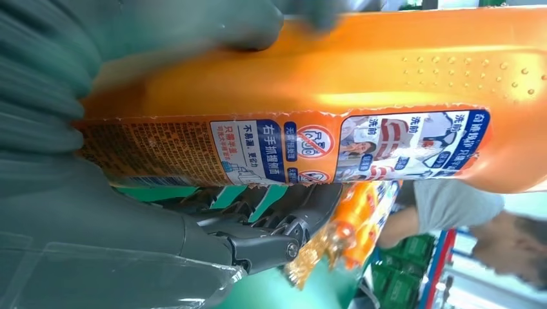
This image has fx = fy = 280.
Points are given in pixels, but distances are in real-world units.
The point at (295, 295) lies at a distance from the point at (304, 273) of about 0.044 m.
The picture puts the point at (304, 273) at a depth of 0.511 m.
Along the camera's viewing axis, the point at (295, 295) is 0.514 m out.
